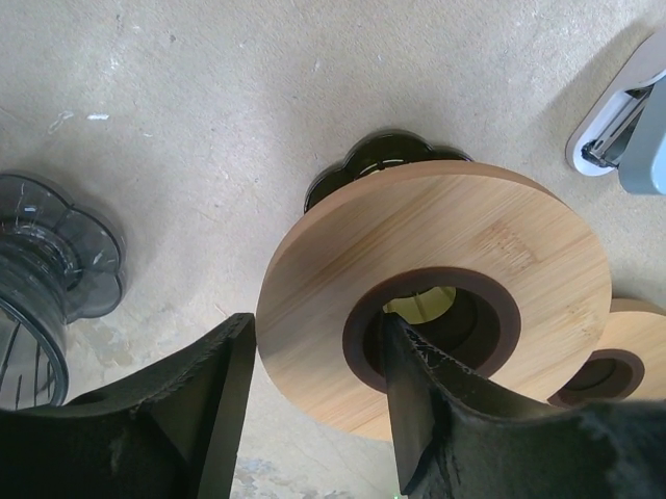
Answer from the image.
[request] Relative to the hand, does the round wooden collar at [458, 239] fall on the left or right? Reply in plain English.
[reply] The round wooden collar at [458, 239]? right.
